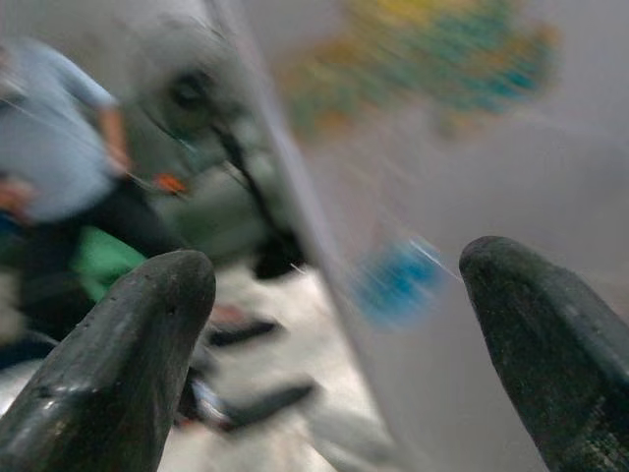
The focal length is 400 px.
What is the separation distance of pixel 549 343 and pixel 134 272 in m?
0.08

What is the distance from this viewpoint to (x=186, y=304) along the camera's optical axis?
83 millimetres

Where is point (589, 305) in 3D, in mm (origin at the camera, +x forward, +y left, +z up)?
(64, -45, -12)

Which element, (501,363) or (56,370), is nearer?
(56,370)

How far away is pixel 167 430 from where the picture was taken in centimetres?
7.6

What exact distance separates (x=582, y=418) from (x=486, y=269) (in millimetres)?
34

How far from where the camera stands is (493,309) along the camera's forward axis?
8.6cm

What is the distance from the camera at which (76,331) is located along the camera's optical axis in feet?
0.20

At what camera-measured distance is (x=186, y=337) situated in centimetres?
8.4

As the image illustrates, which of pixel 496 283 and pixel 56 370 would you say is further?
pixel 496 283

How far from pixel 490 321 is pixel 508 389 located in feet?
0.05

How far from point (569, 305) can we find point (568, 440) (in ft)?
0.07

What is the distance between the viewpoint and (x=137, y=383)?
6.3 cm

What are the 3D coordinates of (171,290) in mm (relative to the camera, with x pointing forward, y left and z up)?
(76, 28, -11)

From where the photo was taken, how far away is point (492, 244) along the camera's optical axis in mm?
90

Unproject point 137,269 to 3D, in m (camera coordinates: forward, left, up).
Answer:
(0.078, 0.035, -0.007)

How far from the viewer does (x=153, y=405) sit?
0.07 m

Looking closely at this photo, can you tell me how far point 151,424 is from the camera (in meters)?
0.07
